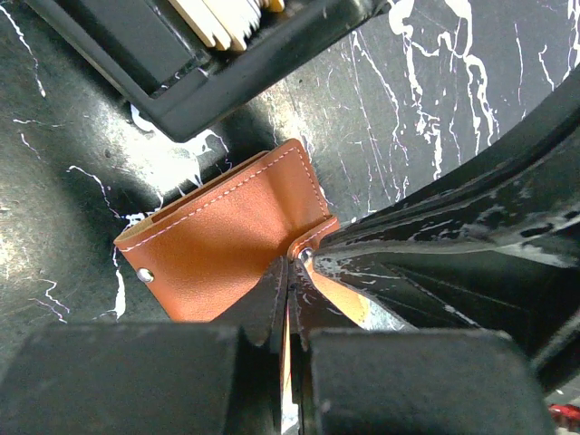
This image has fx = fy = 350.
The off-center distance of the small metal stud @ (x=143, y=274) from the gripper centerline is 5.0cm left.
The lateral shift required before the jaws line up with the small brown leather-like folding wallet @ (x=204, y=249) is 3.0cm left.
